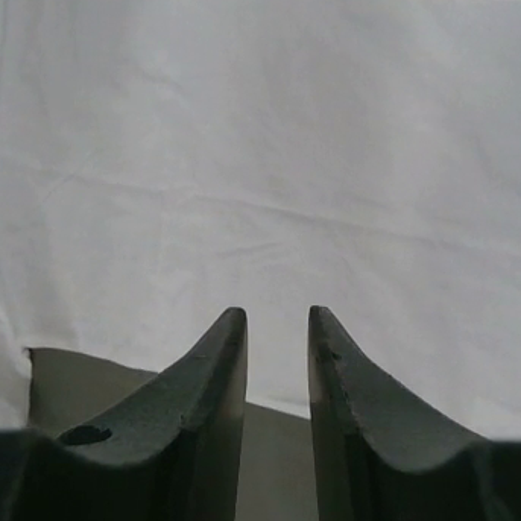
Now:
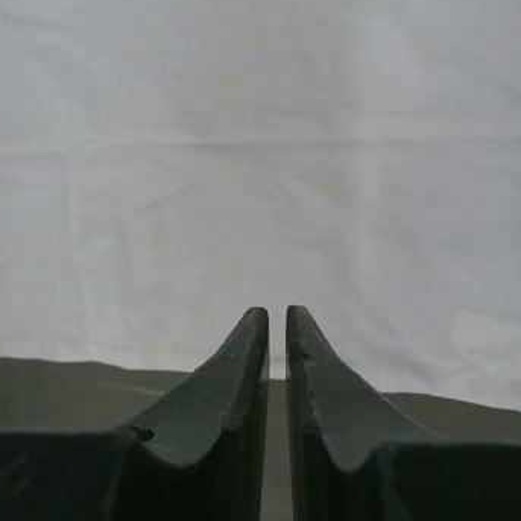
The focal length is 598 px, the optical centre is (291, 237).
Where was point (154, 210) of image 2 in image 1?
[232, 258]
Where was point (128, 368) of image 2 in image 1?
hidden
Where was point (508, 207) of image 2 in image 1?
out of view
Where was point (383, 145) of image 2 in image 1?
[438, 245]
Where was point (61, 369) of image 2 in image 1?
[128, 373]
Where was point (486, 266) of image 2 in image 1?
[506, 363]
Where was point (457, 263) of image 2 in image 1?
[482, 356]
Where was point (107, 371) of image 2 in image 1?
hidden
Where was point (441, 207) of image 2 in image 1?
[477, 306]
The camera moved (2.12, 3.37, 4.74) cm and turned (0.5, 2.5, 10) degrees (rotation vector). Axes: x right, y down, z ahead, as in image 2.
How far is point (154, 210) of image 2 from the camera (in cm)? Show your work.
Same point in image 1: (232, 258)
Lens distortion: small
Without the rotation = (232, 258) rotated by (-0.5, -2.5, -10) degrees = (211, 276)
Parallax in y = 276 − 210 = 66 px
Pixels from centre = 276 − 237 = 39 px
Depth = (focal length × move down − pixels from centre × move ahead) / parallax = (598 × 3.37 − 39 × 4.74) / 66 = (2015.26 − 184.86) / 66 = 1830.4 / 66 = 27.7 cm
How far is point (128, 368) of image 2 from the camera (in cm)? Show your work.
Same point in image 1: hidden, so can't triangulate
Depth by eye ≈ 29.4 cm
